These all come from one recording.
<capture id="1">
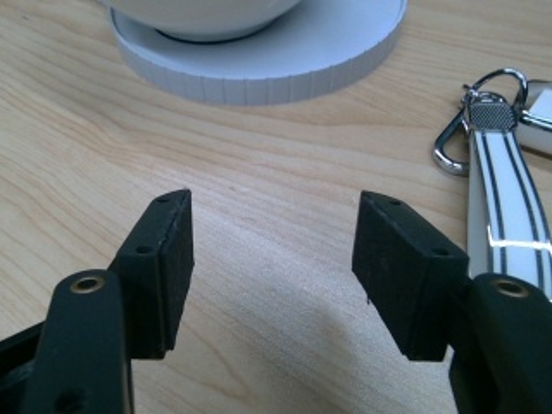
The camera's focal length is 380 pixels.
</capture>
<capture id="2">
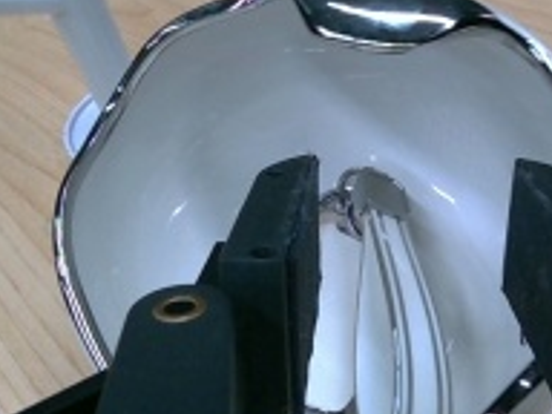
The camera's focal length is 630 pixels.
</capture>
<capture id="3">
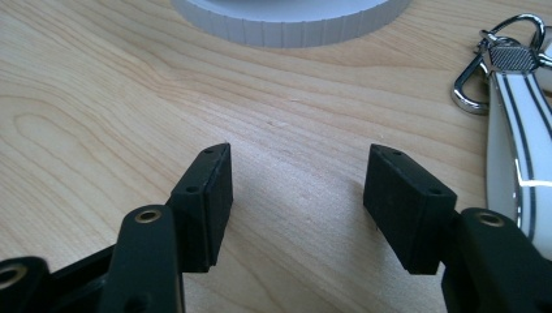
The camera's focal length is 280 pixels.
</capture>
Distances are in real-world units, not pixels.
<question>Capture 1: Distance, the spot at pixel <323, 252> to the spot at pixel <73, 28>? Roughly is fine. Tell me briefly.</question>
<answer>About 8 inches.</answer>
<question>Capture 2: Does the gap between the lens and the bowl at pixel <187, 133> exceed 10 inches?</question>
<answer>No.</answer>
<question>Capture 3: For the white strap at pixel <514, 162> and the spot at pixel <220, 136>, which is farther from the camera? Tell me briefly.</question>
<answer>The spot at pixel <220, 136>.</answer>
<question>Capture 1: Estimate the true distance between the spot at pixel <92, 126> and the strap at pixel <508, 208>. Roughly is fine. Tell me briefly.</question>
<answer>About 7 inches, straight-line.</answer>
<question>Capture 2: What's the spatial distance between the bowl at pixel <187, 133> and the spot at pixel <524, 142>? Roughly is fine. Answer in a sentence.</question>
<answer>The distance is about 4 inches.</answer>
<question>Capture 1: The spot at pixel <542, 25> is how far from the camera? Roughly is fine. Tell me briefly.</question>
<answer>Approximately 9 inches.</answer>
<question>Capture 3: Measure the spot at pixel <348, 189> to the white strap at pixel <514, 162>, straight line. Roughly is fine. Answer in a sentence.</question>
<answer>My estimate is 2 inches.</answer>
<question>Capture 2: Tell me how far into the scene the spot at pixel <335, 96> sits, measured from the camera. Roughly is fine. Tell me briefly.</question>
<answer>Approximately 8 inches.</answer>
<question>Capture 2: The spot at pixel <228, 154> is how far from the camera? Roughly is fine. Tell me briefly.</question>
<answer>Estimated at 8 inches.</answer>
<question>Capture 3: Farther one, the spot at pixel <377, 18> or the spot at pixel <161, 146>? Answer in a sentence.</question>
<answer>I'd go with the spot at pixel <377, 18>.</answer>
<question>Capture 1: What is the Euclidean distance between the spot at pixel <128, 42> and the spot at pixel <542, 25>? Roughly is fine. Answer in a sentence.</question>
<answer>It's about 9 inches.</answer>
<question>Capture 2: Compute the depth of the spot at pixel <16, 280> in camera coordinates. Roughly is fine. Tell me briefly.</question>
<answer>Somewhere near 10 inches.</answer>
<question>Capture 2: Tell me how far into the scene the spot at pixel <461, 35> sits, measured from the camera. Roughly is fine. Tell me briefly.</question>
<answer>Roughly 5 inches from the viewpoint.</answer>
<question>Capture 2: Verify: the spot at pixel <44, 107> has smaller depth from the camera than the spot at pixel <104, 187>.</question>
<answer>No.</answer>
